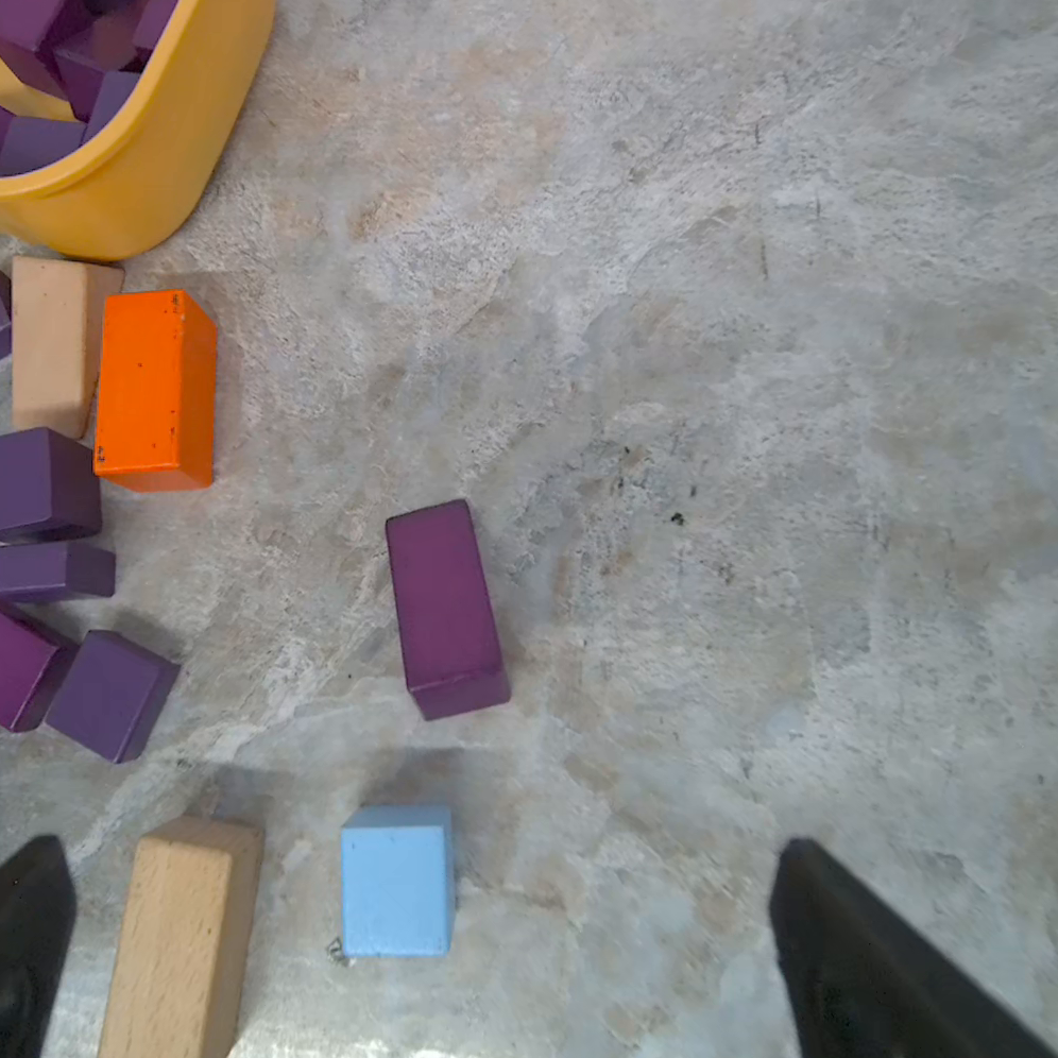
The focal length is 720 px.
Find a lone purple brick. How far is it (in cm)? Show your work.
Pixel: (447, 611)
Opposite edges: (398, 620), (490, 599)
Apparent size = √((490 − 398)² + (620 − 599)²) = 94 px
Real size ≈ 3.2 cm
Depth = focal length × real size ÷ apparent size = 720 × 3.2 ÷ 94 = 24.5 cm
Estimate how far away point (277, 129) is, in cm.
30.6
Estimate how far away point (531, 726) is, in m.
0.247
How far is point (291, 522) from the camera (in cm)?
26.9
